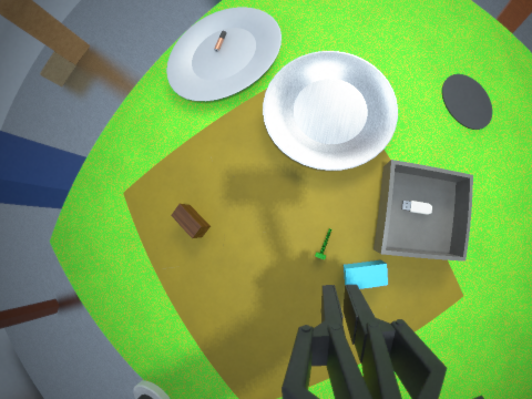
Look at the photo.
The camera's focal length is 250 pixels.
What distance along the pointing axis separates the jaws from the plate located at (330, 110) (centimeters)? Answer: 19.8 cm
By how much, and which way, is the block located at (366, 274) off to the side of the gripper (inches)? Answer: 2.1 in to the right
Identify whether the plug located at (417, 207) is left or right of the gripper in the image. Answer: right
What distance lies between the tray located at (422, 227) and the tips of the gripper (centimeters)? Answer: 20.9 cm
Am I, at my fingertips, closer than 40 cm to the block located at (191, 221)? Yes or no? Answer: yes
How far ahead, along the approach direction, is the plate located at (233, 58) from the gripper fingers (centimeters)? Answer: 23.6 cm
